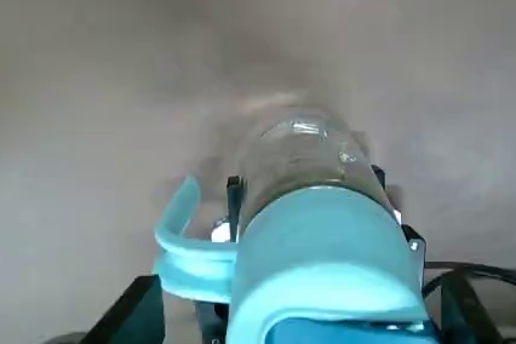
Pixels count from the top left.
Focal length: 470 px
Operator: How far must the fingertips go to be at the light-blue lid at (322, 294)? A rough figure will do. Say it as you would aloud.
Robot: three centimetres
